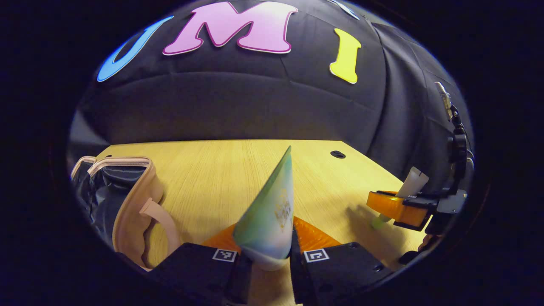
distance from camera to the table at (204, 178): 272 millimetres
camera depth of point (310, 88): 381 millimetres
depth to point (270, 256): 67 millimetres
